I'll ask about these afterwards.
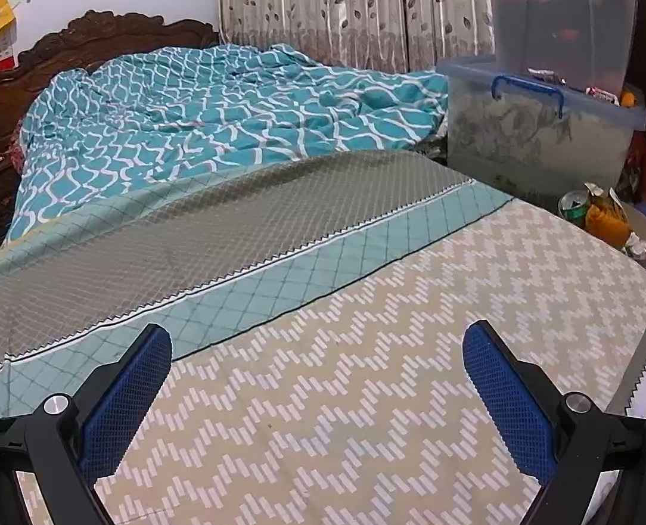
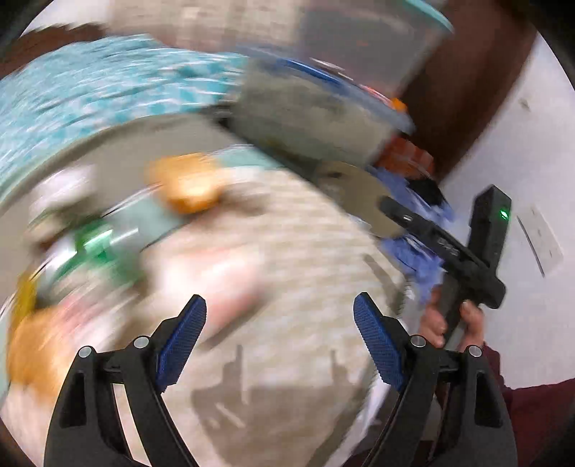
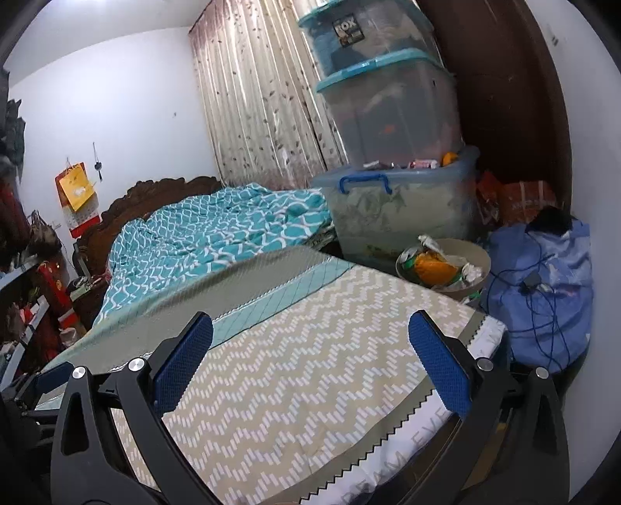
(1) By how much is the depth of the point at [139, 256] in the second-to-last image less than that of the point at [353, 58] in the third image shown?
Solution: 36.6 cm
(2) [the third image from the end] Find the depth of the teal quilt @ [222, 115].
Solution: 103.2 cm
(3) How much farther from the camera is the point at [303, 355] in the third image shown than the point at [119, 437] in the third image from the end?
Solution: 23.7 cm
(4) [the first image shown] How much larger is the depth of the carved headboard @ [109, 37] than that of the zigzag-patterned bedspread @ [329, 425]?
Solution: 135.4 cm
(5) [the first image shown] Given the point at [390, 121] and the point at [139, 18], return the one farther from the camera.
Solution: The point at [139, 18]
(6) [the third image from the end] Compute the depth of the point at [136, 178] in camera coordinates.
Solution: 73.7 cm
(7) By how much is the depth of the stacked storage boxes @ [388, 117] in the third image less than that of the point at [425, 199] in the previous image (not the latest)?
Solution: 23.5 cm
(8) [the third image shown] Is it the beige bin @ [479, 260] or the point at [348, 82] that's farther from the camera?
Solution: The point at [348, 82]
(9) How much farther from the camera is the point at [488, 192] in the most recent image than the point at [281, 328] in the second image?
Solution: 73.0 cm
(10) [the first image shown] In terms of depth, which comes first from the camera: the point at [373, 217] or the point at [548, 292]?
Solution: The point at [548, 292]
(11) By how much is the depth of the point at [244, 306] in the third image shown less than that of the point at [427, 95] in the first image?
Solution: 44.0 cm
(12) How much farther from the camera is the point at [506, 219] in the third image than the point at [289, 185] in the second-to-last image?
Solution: 52.2 cm
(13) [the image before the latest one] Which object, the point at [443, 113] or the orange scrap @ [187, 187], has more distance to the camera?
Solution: The point at [443, 113]
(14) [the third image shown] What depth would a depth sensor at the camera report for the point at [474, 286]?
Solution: 36.4 cm
